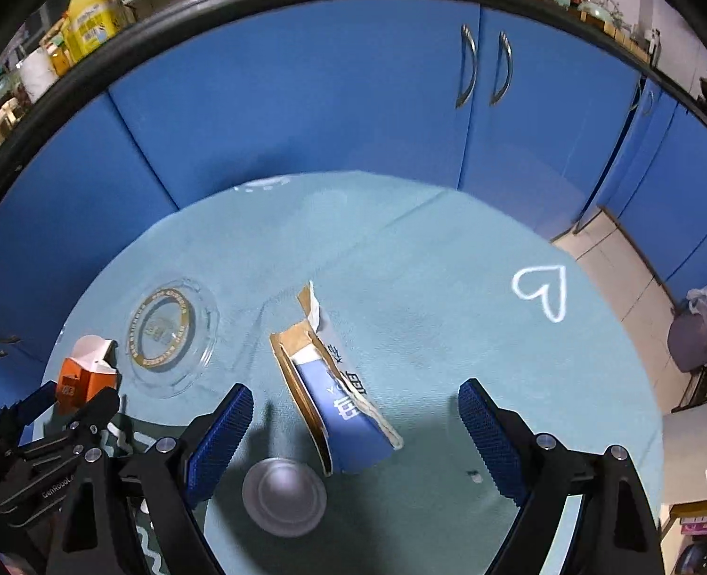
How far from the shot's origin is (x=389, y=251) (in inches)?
6.93

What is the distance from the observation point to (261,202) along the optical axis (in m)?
0.215

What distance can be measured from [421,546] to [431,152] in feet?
1.263

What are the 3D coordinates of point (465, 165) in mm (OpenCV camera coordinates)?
(163, -182, 378)

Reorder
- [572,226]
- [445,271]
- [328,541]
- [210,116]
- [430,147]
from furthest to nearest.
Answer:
[572,226] → [430,147] → [210,116] → [445,271] → [328,541]

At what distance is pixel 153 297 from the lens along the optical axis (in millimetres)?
175

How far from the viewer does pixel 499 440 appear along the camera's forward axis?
0.236 feet

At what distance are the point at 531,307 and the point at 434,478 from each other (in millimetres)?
109

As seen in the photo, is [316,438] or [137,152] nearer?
[316,438]

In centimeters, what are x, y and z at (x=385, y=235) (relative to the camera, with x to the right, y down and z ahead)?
(2.0, -3.3, 18.3)

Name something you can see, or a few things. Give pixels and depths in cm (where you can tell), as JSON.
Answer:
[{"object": "table run blue cabinet doors", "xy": [309, 103], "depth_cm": 22.1}, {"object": "carton", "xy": [85, 372]}, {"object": "small round silver lid", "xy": [284, 496], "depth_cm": 10.5}, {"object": "ashtray", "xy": [167, 334], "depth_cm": 15.8}, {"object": "grey bin", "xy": [690, 343]}, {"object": "white heart", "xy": [544, 291], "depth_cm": 15.2}]

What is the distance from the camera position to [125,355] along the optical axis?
155mm

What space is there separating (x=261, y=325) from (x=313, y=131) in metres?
0.194

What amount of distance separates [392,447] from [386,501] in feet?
0.088

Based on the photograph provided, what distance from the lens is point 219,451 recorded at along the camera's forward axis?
0.252 feet

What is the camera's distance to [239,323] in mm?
159

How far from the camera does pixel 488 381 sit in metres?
0.129

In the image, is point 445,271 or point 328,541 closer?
point 328,541
